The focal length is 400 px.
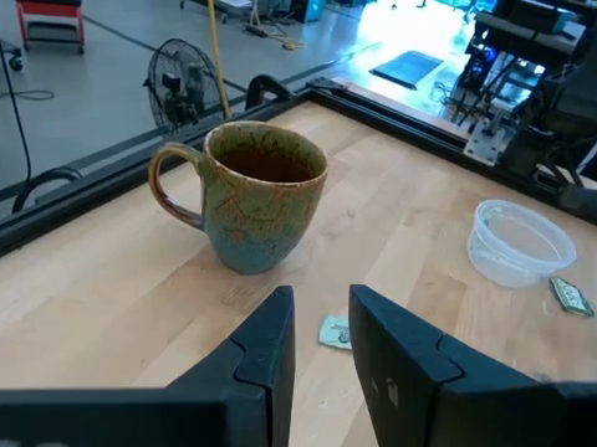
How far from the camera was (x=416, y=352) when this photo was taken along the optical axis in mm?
69

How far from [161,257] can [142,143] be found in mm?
1961

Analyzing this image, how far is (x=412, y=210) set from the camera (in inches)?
21.02

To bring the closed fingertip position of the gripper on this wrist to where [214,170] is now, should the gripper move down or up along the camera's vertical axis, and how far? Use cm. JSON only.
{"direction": "up", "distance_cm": 6.0}

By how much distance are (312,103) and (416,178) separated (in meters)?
0.254

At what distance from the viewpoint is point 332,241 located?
1.457ft

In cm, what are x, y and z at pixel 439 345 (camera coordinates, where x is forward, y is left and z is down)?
(7.1, -2.5, 2.2)

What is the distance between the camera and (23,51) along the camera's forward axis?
2.715 m

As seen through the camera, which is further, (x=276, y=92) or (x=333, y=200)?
(x=276, y=92)

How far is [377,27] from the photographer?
17.381 ft

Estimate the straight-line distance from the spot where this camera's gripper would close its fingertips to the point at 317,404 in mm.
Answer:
214

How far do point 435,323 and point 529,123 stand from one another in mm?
383

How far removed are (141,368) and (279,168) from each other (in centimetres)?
20.7

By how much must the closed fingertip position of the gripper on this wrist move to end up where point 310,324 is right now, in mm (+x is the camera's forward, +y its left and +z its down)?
(239, -4, 67)

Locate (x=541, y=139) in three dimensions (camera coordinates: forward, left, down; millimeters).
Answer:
(613, -362, -125)

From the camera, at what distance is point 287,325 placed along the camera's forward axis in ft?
0.267

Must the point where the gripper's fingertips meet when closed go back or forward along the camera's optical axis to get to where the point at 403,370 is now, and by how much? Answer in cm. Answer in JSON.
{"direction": "back", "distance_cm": 3.9}

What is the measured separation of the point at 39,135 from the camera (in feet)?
6.500

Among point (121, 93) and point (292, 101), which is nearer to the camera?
point (292, 101)

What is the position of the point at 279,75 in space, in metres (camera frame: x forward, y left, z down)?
(3.478, 0.171, -1.281)

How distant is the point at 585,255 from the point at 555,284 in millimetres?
113

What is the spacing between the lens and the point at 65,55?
9.301ft

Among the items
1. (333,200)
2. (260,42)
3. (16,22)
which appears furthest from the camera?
(260,42)

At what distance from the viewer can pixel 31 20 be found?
9.170 feet

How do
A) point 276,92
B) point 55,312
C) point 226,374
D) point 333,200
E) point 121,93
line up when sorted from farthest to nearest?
1. point 121,93
2. point 276,92
3. point 333,200
4. point 55,312
5. point 226,374

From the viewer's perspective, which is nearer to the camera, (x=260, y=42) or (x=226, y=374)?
(x=226, y=374)

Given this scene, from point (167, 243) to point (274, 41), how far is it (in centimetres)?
430.4
